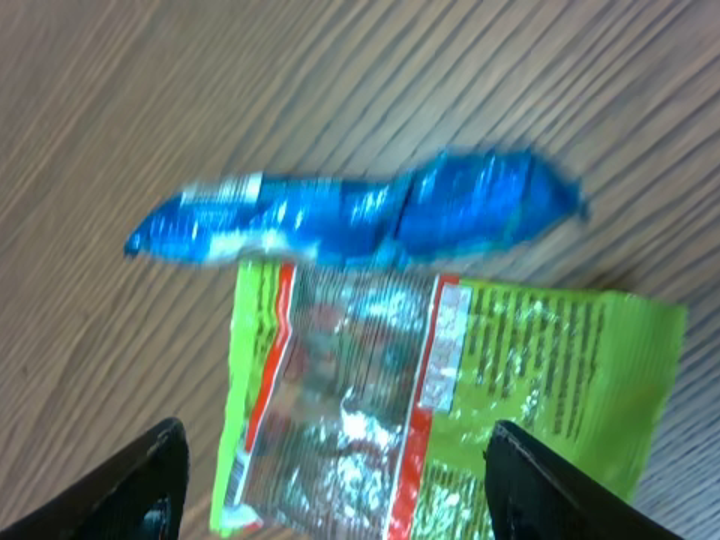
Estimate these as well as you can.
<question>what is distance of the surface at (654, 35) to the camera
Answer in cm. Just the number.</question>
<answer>18.8</answer>
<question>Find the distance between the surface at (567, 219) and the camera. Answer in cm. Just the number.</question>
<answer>20.1</answer>
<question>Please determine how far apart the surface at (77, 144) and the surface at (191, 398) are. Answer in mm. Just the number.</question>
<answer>162</answer>
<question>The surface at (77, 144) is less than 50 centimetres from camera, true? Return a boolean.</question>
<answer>True</answer>
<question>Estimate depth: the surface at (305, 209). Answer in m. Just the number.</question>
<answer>0.196</answer>
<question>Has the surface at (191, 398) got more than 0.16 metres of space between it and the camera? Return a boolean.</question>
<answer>True</answer>
